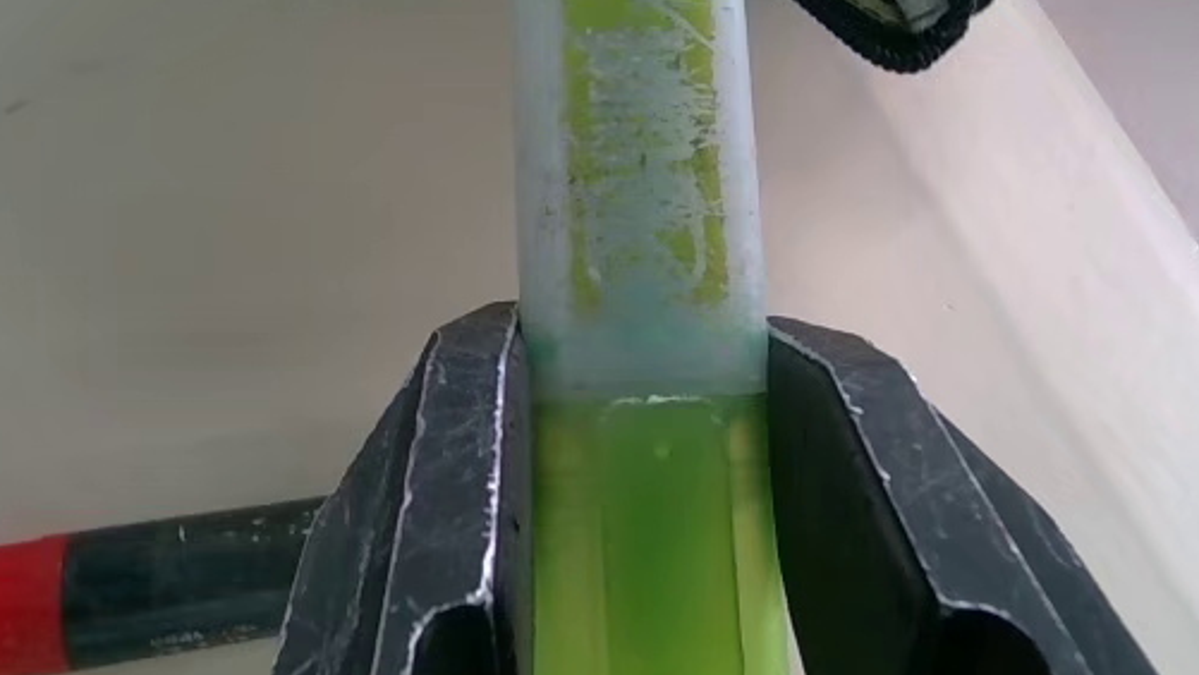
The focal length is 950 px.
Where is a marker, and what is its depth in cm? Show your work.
Position in the image: (53, 606)
Edges: (55, 536), (76, 668)
Apparent size = √((76 - 55)² + (668 - 536)²) = 134 px
Real size ≈ 1.8 cm
Depth = focal length · real size / apparent size = 950 · 1.8 / 134 = 12.8 cm
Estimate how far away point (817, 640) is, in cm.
7.5
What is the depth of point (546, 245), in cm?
9.0
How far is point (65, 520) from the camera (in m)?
0.135
